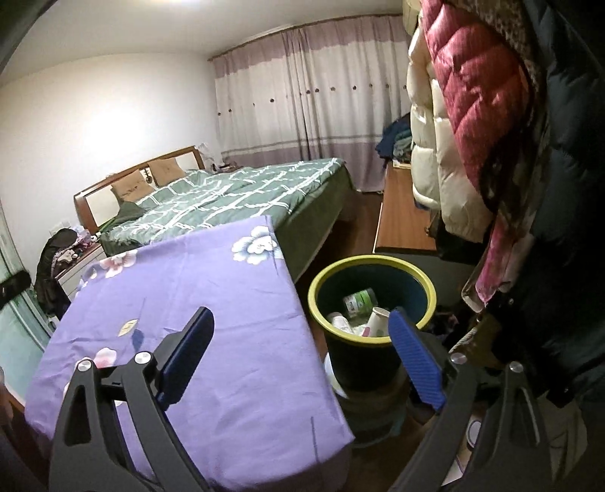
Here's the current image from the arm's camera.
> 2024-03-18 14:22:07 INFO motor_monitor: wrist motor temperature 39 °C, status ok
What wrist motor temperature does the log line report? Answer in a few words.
39 °C
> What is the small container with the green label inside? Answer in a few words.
A dark bin
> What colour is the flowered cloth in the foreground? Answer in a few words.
Light purple
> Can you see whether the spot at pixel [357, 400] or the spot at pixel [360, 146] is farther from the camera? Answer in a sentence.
The more distant is the spot at pixel [360, 146].
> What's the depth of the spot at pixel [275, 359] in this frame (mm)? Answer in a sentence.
The spot at pixel [275, 359] sits about 252 mm away.
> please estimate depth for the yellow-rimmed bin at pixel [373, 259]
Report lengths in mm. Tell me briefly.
487 mm or so.
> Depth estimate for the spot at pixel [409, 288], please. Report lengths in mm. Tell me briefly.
Somewhere near 441 mm.
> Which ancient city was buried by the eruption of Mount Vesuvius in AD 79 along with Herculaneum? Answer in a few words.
Pompeii
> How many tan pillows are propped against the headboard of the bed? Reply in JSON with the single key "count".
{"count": 2}
